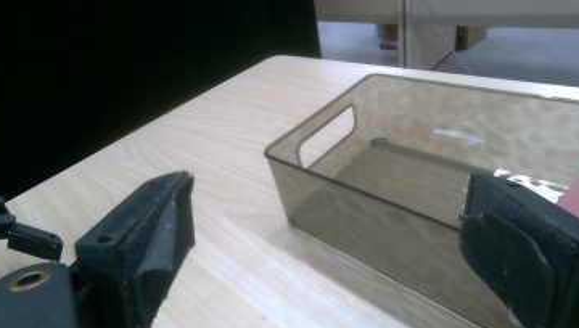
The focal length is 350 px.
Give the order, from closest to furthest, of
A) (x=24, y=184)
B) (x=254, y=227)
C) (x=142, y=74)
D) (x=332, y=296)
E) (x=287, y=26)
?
1. (x=332, y=296)
2. (x=254, y=227)
3. (x=24, y=184)
4. (x=142, y=74)
5. (x=287, y=26)

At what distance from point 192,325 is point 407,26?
174.5 cm

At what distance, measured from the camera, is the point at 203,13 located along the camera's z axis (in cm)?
126.0

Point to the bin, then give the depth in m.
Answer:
(402, 172), 0.332 m

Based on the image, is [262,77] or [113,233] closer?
[113,233]

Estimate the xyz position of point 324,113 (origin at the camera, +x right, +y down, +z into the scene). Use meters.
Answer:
(0.031, -0.045, 0.308)

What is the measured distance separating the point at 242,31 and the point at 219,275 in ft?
4.353

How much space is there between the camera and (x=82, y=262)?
6.4 centimetres

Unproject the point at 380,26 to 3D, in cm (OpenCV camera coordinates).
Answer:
(67.7, -102.3, 258.7)

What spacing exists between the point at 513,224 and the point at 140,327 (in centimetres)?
8.3

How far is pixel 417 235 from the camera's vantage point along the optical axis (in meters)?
0.195

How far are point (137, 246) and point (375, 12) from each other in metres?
1.937

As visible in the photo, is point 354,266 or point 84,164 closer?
point 354,266

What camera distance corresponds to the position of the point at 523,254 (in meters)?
0.072

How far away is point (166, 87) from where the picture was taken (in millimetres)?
1185

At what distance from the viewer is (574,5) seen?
49.20 inches

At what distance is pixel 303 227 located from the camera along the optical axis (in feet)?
0.969

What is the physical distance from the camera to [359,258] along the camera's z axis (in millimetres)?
257
